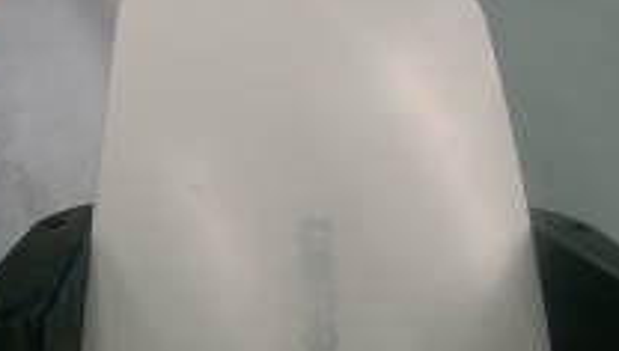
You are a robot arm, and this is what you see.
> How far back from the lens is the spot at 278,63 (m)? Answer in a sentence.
The depth is 0.095 meters.
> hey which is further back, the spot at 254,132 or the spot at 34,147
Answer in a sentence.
That would be the spot at 34,147.
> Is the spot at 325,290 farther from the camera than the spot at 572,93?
no
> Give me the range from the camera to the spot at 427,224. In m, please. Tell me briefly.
Roughly 0.088 meters from the viewpoint.
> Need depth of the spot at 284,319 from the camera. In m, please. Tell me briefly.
Maybe 0.082 meters.
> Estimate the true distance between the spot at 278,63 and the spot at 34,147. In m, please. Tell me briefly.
~0.147 meters
